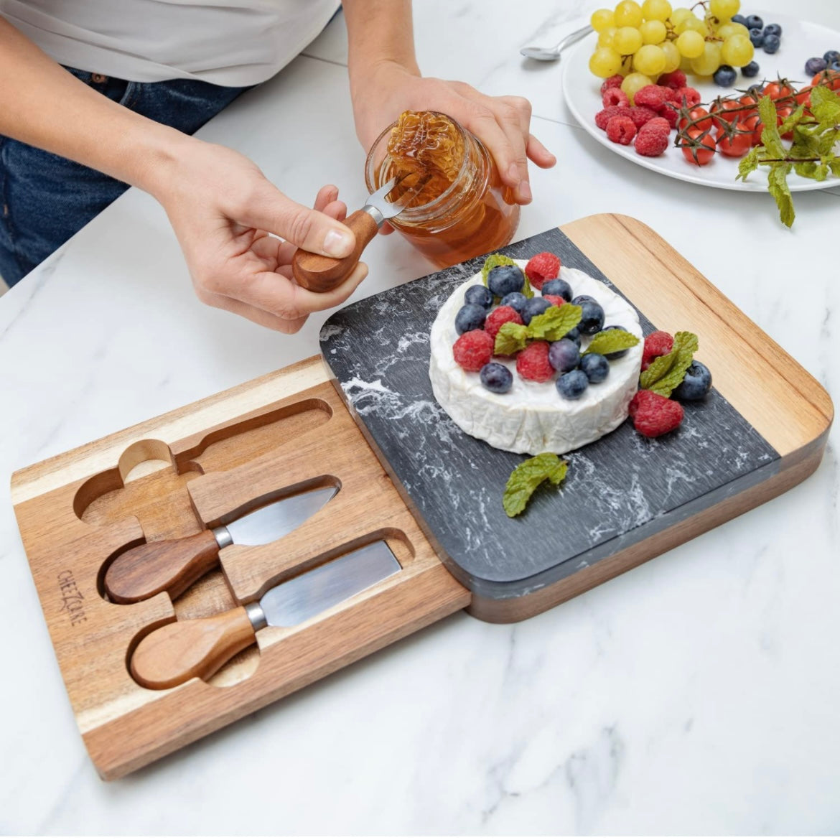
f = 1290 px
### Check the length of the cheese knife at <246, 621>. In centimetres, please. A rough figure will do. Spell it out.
Thirteen centimetres.

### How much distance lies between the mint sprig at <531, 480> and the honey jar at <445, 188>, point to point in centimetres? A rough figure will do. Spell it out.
Eighteen centimetres.

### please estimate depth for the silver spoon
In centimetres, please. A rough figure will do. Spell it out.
Ninety-two centimetres.

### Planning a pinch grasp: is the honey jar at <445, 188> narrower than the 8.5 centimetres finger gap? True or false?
True.

